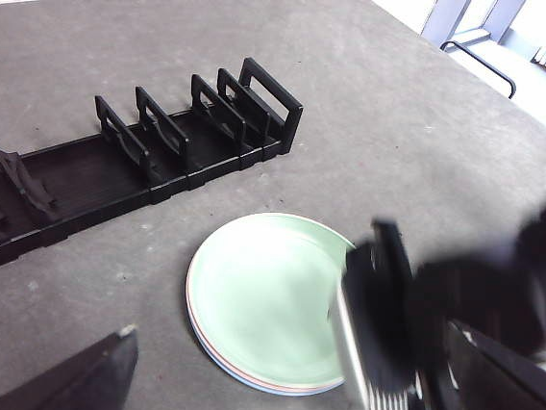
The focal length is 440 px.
In the gripper's forward direction, the gap from the tips to the green plate @ (262, 276) measures 0.323 m.
Seen from the wrist camera, the green plate @ (262, 276) is offset from the fingertips by 0.034 m to the left.
